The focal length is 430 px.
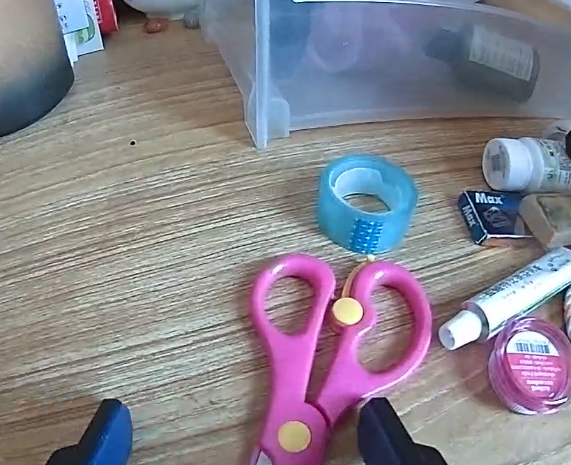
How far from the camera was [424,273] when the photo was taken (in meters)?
0.16

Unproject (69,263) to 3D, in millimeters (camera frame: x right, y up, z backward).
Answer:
(-85, -10, -154)

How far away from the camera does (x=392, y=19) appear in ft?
0.56

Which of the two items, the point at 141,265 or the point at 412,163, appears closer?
the point at 141,265

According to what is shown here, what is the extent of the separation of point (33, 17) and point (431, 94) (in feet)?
0.72

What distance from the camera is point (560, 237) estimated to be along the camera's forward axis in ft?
0.52

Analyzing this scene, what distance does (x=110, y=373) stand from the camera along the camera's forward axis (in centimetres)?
12.5

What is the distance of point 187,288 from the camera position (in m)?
0.15

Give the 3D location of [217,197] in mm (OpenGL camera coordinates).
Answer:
(-28, 15, -181)

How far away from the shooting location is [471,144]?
0.730ft

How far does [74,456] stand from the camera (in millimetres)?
76

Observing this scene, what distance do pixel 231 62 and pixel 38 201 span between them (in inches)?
5.19

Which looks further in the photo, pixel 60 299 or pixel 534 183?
pixel 534 183

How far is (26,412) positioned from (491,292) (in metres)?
0.17

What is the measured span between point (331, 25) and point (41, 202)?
151mm

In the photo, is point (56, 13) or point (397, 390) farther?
point (56, 13)

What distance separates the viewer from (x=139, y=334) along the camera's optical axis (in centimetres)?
13.6

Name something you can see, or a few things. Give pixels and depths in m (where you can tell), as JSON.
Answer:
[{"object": "wooden desk", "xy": [35, 301], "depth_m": 0.142}, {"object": "staple box", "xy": [489, 213], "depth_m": 0.174}, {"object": "eraser", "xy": [558, 217], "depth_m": 0.162}, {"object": "blue tape roll", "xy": [367, 203]}, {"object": "tube", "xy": [509, 301], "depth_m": 0.135}, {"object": "pink pot", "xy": [534, 364], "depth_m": 0.123}]
